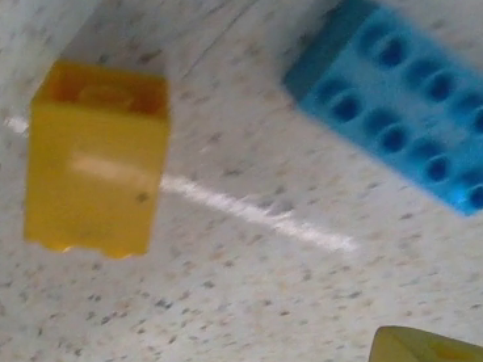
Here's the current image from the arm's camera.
Which way in the onboard image, up or down, gets the tool pointing at the blue brick at pixel (414,102)?
Up.
What's the lateral misalignment of the blue brick at pixel (414,102) relative to the jaws?
Right 58 mm.
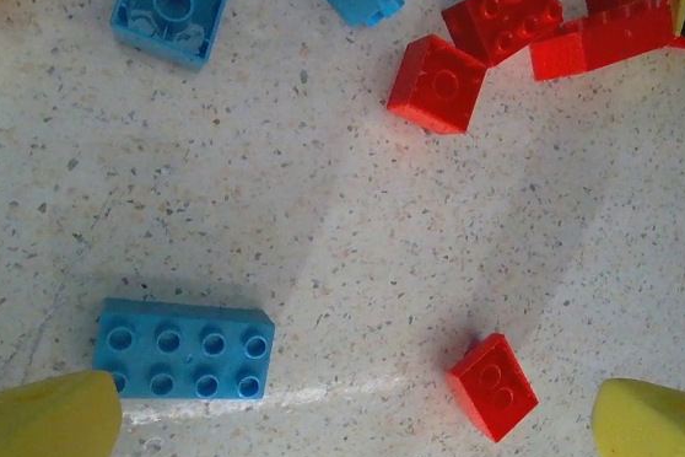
What's the lateral misalignment of the small red brick relative to the jaws?
Right 69 mm.
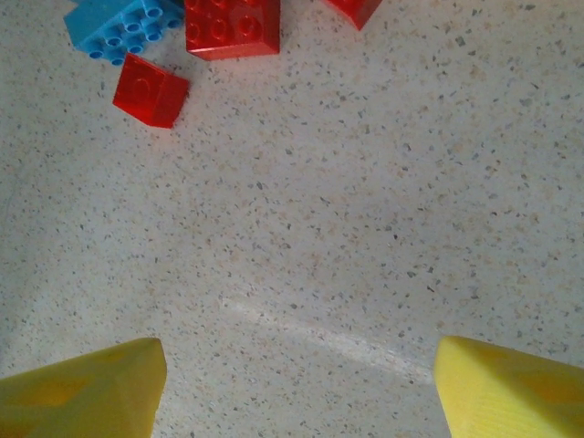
What's the lateral misalignment of the blue lego at pixel (119,27) relative to the jaws?
Left 102 mm.
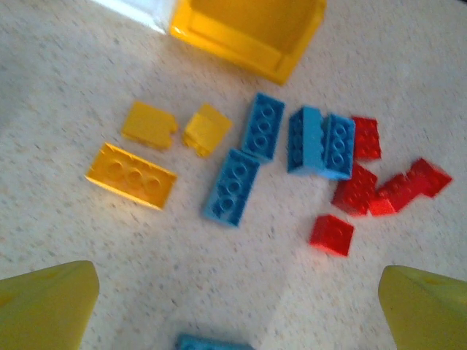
What's the lateral misalignment of the long yellow lego relative to the jaws?
Left 85 mm.
